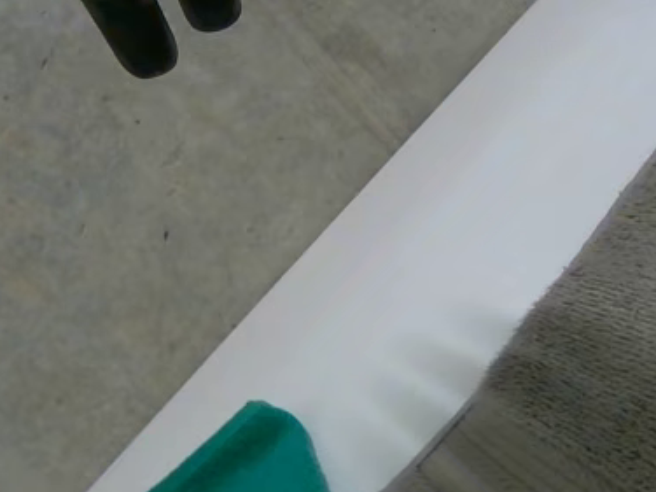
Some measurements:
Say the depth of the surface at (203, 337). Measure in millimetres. It's about 626 mm away.
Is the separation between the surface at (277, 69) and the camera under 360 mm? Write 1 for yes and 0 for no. 0
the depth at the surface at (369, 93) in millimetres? It's 654 mm away.
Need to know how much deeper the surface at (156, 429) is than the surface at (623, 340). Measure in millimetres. Around 351 mm, I think.
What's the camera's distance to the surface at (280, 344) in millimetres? The depth is 508 mm.
